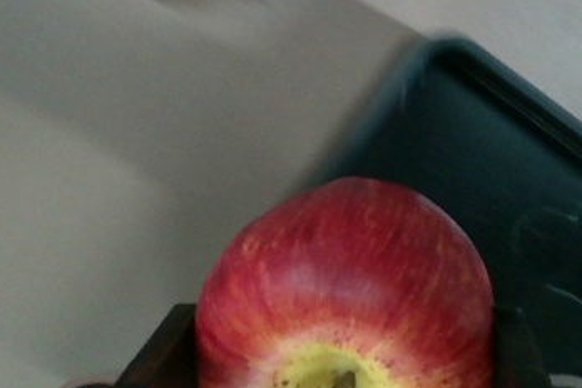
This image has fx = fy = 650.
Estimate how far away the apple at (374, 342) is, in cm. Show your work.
Physical span ≈ 6.3 cm
Opposite edges: (198, 342), (490, 342)
Apparent span = 490 - 198 = 292 px
Distance = focal length · physical span / apparent span = 650 · 6.3 / 292 = 14.0 cm
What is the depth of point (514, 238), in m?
0.334
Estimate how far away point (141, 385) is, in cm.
12.0
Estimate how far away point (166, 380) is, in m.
0.128
